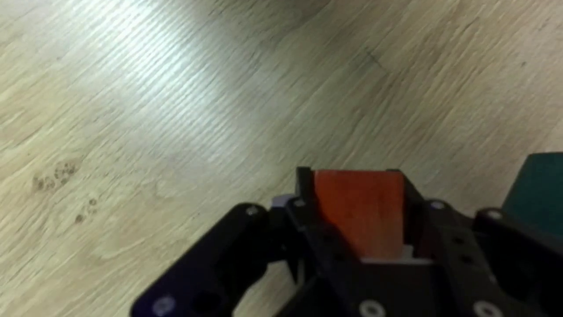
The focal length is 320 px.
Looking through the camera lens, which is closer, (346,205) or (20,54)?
(346,205)

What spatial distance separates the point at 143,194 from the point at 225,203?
1.91 inches

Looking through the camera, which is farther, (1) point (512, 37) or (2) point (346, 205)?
(1) point (512, 37)

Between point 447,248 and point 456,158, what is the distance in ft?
0.43

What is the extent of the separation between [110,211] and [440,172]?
202 millimetres

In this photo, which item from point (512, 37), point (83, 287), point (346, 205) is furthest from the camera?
point (512, 37)

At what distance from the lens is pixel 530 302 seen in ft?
0.34

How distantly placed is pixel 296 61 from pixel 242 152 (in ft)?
0.22

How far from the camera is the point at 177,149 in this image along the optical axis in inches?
7.58

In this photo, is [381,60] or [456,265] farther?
[381,60]

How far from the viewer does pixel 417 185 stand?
0.664ft

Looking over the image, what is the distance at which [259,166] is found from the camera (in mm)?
196

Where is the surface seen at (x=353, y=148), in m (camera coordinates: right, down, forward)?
(0.043, -0.007, 0.200)

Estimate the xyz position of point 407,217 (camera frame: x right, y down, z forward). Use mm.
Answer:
(52, 25, 136)

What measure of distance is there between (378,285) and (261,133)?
133 mm

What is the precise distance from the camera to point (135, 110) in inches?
7.55

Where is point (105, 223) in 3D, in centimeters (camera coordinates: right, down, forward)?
(-10.4, 3.7, 18.8)

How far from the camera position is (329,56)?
202mm

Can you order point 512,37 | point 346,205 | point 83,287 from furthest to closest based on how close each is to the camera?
1. point 512,37
2. point 83,287
3. point 346,205

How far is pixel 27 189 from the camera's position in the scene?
18.6 cm

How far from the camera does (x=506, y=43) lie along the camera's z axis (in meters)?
0.21

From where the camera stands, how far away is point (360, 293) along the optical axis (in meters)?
0.07

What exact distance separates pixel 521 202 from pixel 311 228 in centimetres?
16.7
